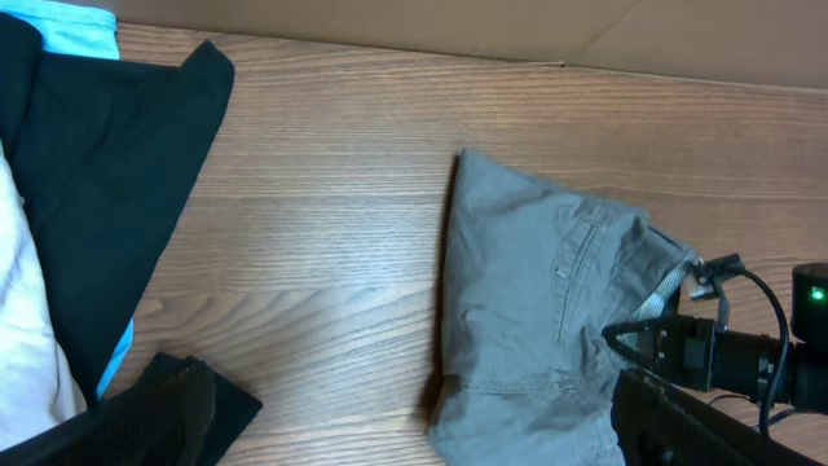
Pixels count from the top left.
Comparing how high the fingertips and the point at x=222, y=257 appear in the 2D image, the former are lower.
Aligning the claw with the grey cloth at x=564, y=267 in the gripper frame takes 16 cm right and 15 cm down.
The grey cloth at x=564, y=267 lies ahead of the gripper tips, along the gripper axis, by 31 cm.
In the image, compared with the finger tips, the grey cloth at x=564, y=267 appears higher.
